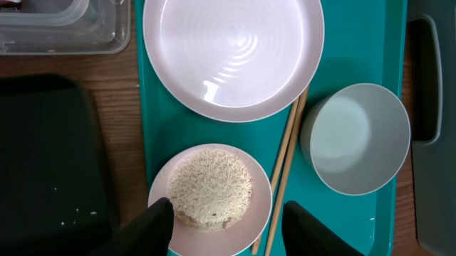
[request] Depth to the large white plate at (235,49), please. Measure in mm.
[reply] Looking through the camera, the large white plate at (235,49) is about 250 mm away.
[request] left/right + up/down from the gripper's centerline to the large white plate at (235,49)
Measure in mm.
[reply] The sideways and vertical offset from the gripper's axis to the large white plate at (235,49) is 8 mm right and 39 mm up.
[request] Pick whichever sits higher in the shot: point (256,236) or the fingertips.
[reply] The fingertips are higher in the shot.
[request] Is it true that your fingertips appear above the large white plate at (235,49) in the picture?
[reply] No.
